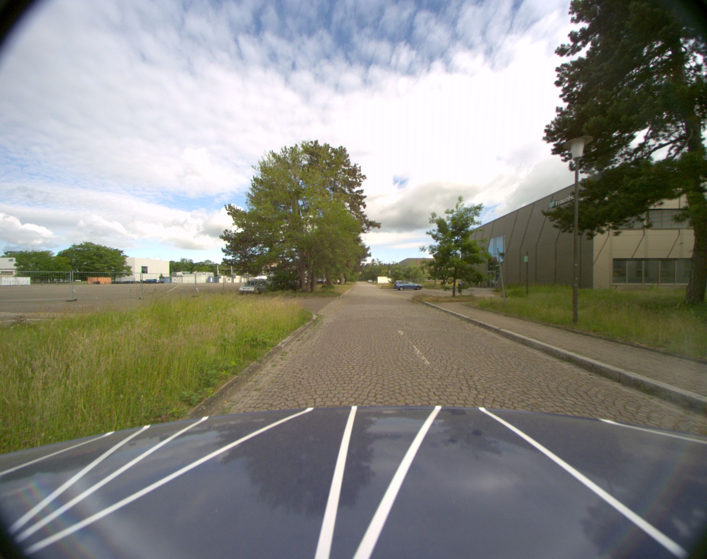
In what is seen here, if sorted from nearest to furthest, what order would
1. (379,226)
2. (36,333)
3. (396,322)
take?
1. (36,333)
2. (396,322)
3. (379,226)

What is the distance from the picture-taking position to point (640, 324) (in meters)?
7.21

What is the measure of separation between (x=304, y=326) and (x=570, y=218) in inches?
498

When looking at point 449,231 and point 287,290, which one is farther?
point 287,290

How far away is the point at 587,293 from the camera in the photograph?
19054mm

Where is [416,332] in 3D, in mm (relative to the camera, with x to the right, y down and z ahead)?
(2000, 1601, 8004)

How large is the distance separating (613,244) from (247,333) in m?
28.2

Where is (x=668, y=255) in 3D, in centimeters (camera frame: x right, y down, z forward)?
(2567, -217, 2030)

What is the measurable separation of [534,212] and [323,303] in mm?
26017

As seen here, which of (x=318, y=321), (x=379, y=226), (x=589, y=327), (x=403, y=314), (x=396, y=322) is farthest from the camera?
(x=379, y=226)

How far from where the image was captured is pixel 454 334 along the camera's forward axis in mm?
7866

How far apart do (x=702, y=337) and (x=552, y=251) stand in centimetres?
2315

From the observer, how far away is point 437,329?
872 centimetres

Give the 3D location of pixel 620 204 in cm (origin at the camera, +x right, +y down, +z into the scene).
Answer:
(939, -276, 878)

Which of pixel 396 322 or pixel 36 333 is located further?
pixel 396 322

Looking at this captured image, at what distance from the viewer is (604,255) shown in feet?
67.1

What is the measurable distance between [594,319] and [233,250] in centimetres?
2926

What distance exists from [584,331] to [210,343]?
368 inches

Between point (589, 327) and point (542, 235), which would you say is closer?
point (589, 327)

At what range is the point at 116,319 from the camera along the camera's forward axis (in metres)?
5.74

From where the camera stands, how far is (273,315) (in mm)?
7114

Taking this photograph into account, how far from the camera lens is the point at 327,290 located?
26.6 metres

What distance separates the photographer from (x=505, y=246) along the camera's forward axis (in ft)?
109
